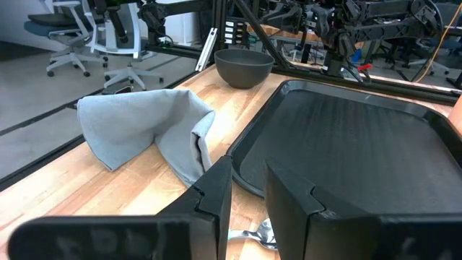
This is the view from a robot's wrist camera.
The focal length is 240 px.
The grey napkin @ (164, 116) is located 238 millimetres from the end effector's fingertips.
